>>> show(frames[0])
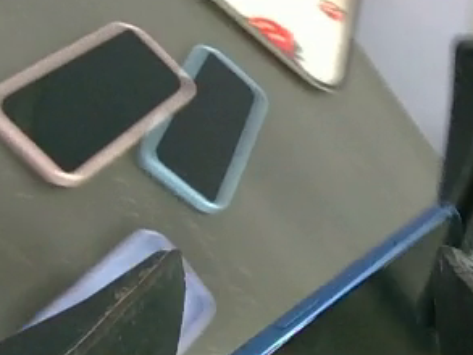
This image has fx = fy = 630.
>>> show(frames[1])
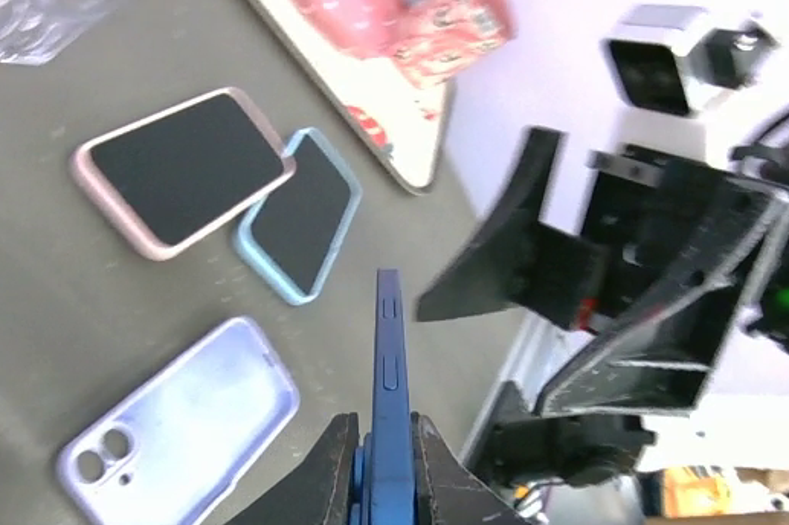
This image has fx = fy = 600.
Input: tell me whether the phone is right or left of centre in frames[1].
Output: Left
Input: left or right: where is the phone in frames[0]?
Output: Left
